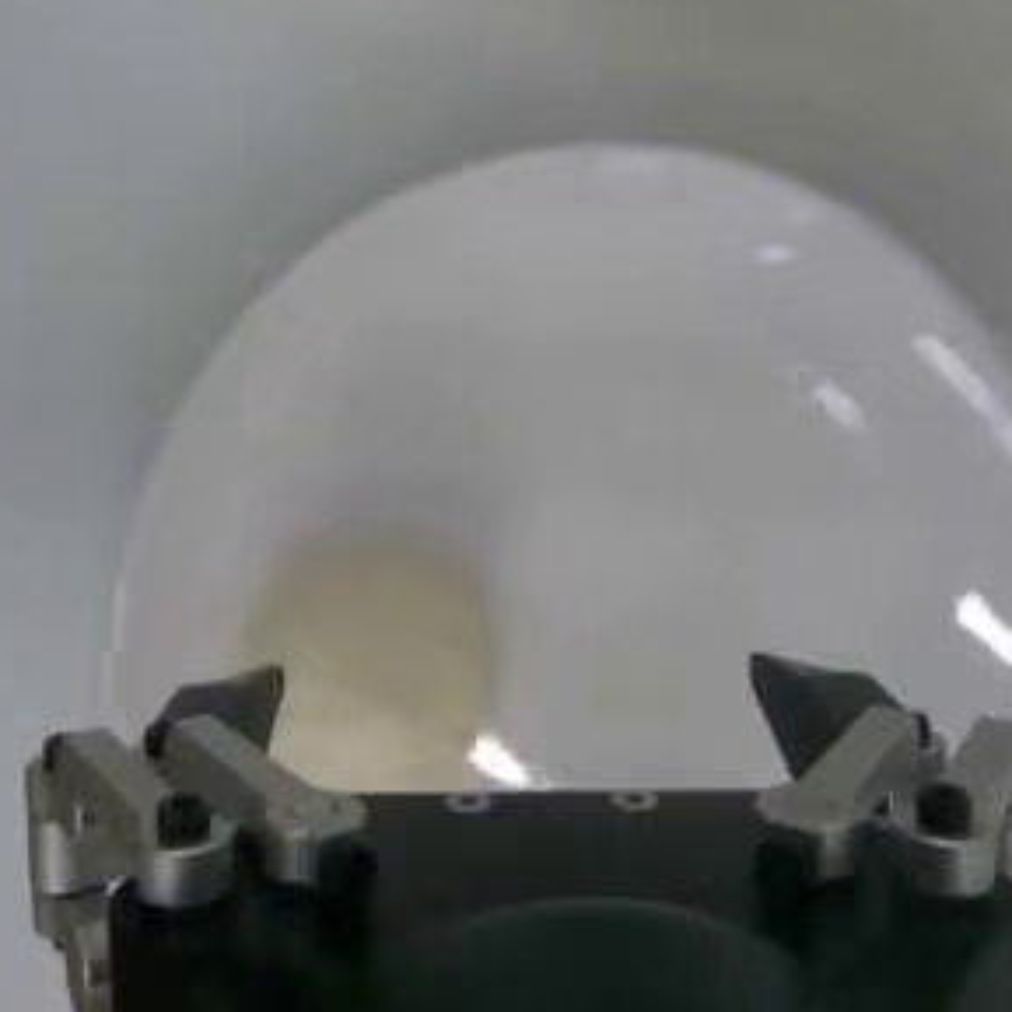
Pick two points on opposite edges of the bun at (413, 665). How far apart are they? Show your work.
True size ≈ 6.6 cm
Opposite edges: (285, 665), (488, 665)
Size in pixels = 488 - 285 = 203 px
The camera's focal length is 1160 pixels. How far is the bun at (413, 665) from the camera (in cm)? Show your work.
Depth = focal length * true size / size in pixels = 1160 * 6.6 / 203 = 37.7 cm
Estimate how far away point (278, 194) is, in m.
0.369
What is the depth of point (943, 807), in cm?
15.7
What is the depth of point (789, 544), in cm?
39.4
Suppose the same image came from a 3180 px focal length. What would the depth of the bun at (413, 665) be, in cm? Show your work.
Depth = focal length * true size / size in pixels = 3180 * 6.6 / 203 = 103.4 cm
